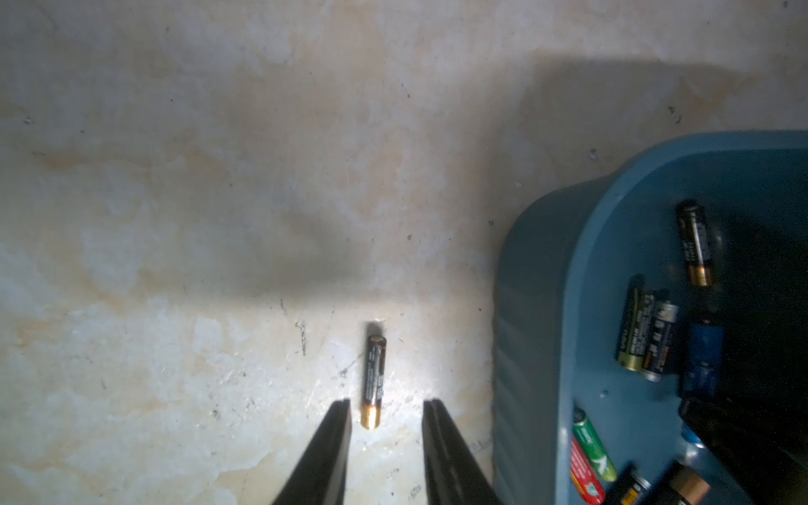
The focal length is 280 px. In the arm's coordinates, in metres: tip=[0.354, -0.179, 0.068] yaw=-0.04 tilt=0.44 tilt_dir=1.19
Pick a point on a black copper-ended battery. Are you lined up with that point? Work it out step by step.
Black copper-ended battery: pixel (377, 342)
Spot straight below the gripper: (380, 357)
Offset right in the picture ≈ -0.001 m
Offset up in the picture ≈ 0.007 m
Picture right, in the arm's axes = (cos(yaw), sin(yaw)) = (cos(-0.04), sin(-0.04)) = (0.999, -0.040)
Picture up, in the arm's axes = (-sin(yaw), cos(yaw)) = (0.040, 0.999)
Move = offset right · picture right + offset up · picture up = -0.001 · (0.999, -0.040) + 0.007 · (0.040, 0.999) = (-0.001, 0.007) m
New position = tip + move = (0.354, -0.179) + (-0.001, 0.007) = (0.353, -0.172) m
Length of the move = √((-0.001)² + 0.007²) = 0.007 m
Lined up (within 0.02 m)? 0.007 < 0.02, so yes
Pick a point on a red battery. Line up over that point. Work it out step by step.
Red battery: pixel (585, 479)
Spot straight below the gripper: (380, 357)
Offset right in the picture ≈ 0.108 m
Offset up in the picture ≈ -0.066 m
Picture right, in the arm's axes = (cos(yaw), sin(yaw)) = (cos(-0.04), sin(-0.04)) = (0.999, -0.040)
Picture up, in the arm's axes = (-sin(yaw), cos(yaw)) = (0.040, 0.999)
Move = offset right · picture right + offset up · picture up = 0.108 · (0.999, -0.040) + (-0.066) · (0.040, 0.999) = (0.105, -0.070) m
New position = tip + move = (0.354, -0.179) + (0.105, -0.070) = (0.459, -0.249) m
Length of the move = √(0.105² + (-0.070)²) = 0.126 m
Lined up before the move (within 0.02 m)? 0.126 ≥ 0.02, so no
